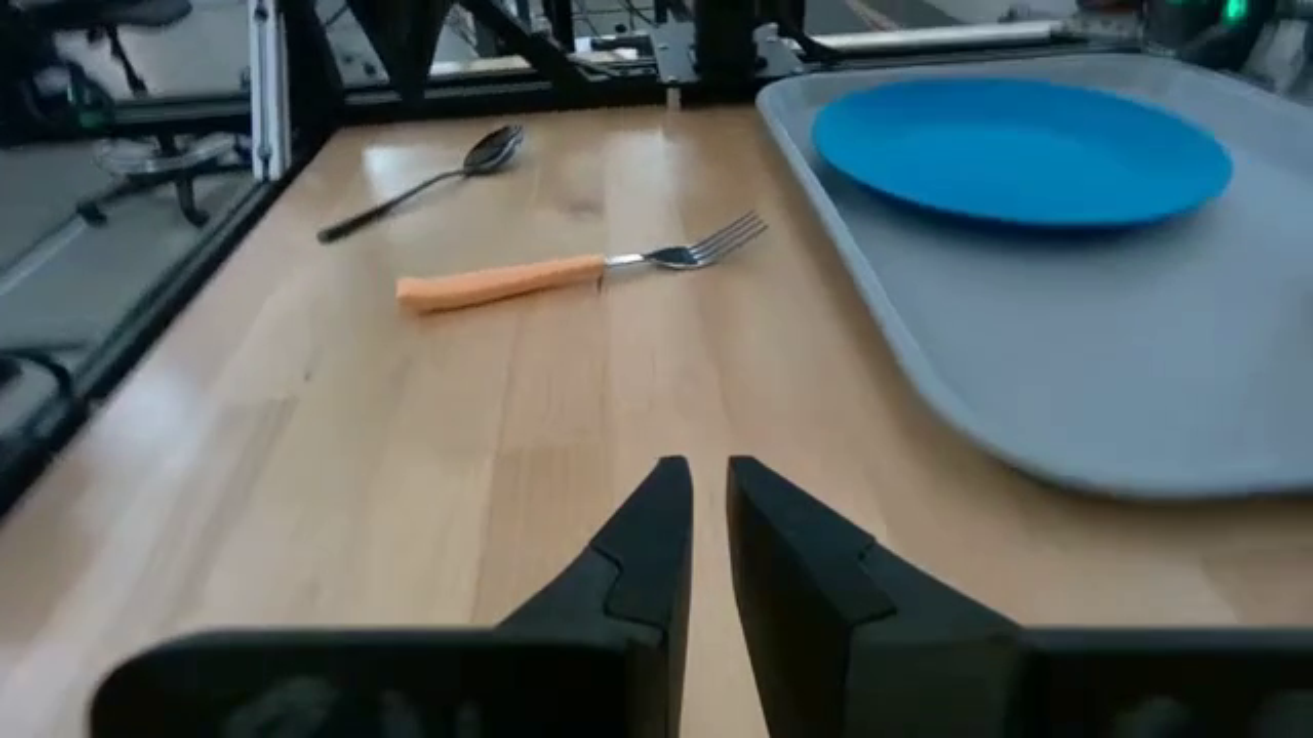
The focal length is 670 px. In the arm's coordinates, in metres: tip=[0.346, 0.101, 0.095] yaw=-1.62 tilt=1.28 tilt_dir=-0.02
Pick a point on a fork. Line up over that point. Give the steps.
Fork: pixel (554, 275)
Going straight down, the gripper lands: below the image
Error right in the image ≈ -0.071 m
Error up in the image ≈ 0.238 m
Image right, in the arm's axes = (cos(yaw), sin(yaw)) = (cos(-1.62), sin(-1.62)) = (-0.049, -0.999)
Image up, in the arm's axes = (-sin(yaw), cos(yaw)) = (0.999, -0.049)
Move = error right · image right + error up · image up = -0.071 · (-0.049, -0.999) + 0.238 · (0.999, -0.049) = (0.241, 0.059) m
Target = tip + move = (0.346, 0.101) + (0.241, 0.059) = (0.587, 0.160) m
Distance to move = √(0.241² + 0.059²) = 0.248 m
Lined up before the move (within 0.02 m)? 0.248 ≥ 0.02, so no
